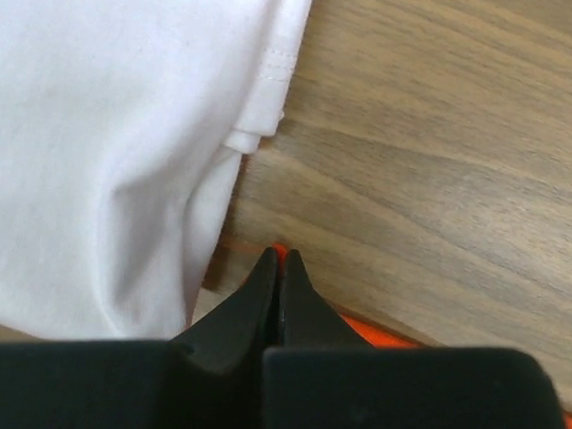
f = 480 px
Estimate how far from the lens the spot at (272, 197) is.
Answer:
I'd estimate 15.1 cm.
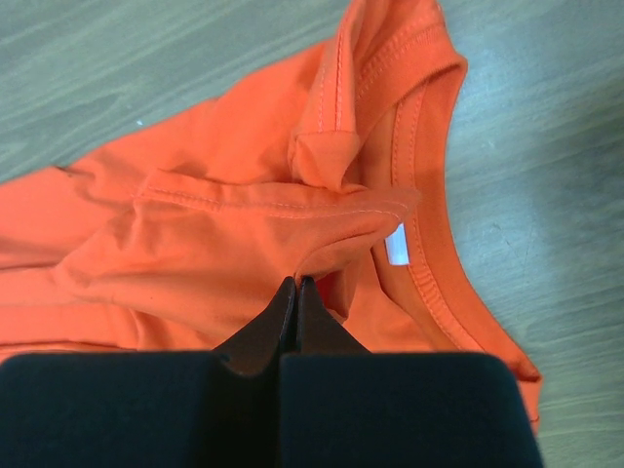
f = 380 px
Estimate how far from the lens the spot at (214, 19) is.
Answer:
I'd estimate 20.6 cm.
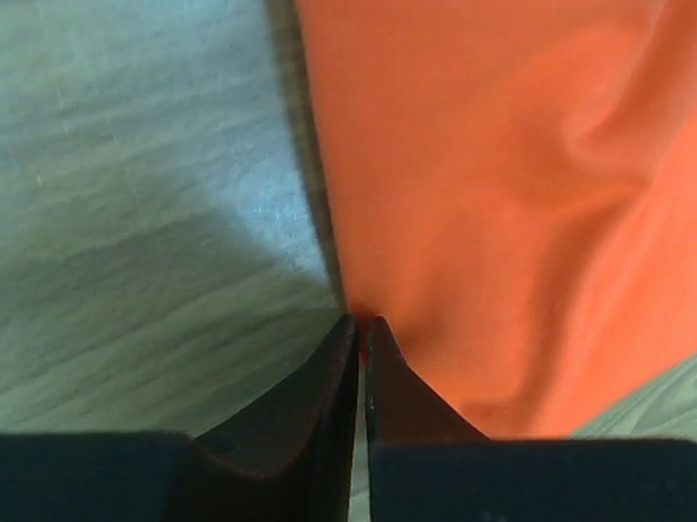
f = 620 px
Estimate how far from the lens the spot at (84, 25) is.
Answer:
I'd estimate 11.1 cm.
